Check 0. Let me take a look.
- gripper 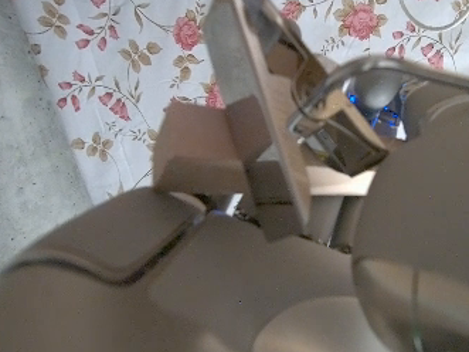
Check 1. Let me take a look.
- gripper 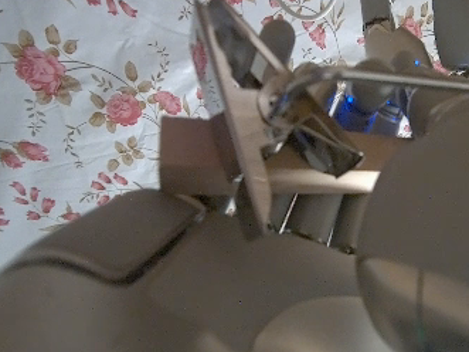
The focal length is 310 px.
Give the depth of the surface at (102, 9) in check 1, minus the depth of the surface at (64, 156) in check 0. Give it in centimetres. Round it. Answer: -24
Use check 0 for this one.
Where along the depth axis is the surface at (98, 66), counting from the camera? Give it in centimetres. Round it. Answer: 62
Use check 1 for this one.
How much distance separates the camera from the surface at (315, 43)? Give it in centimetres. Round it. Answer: 52
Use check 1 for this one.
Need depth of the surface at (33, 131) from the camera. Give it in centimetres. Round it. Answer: 56
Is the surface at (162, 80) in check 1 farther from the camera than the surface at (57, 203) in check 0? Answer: no
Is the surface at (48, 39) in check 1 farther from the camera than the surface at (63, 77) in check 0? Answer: no
